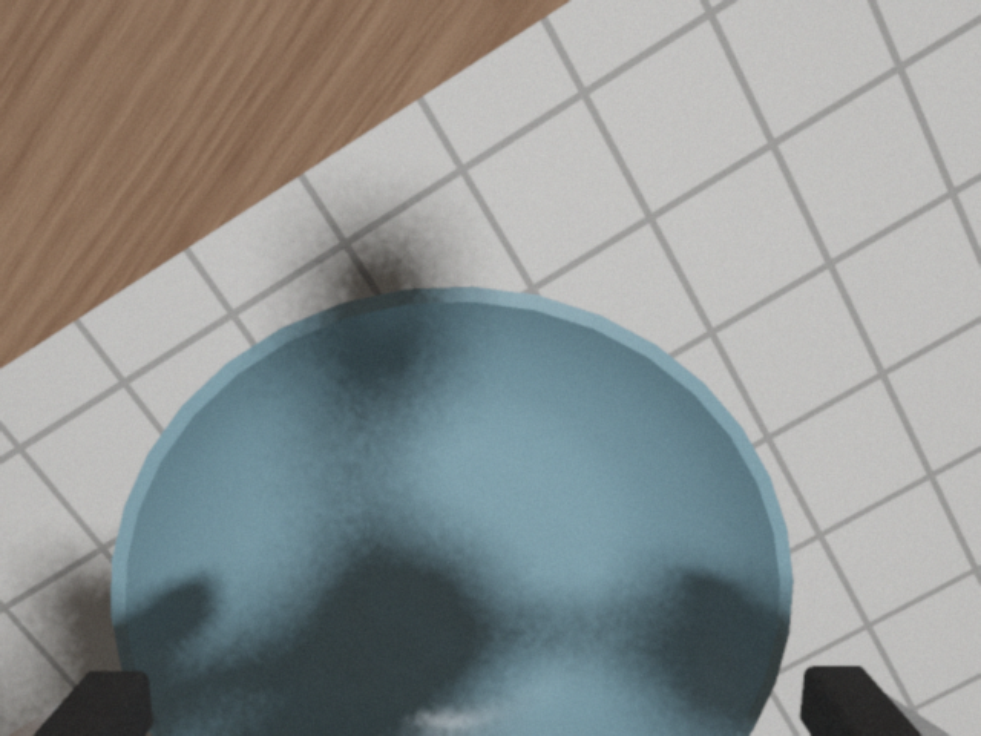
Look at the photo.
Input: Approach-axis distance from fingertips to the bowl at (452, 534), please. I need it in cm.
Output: 6.2 centimeters.
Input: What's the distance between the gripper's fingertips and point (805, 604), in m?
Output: 0.115 meters.
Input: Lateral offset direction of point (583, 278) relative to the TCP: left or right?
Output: Right.
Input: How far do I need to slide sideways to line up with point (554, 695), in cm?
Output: 2.0 centimeters to the right.
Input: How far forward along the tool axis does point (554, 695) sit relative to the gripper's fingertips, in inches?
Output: 2.4 inches.
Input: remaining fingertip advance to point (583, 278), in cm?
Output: 6.3 centimeters.
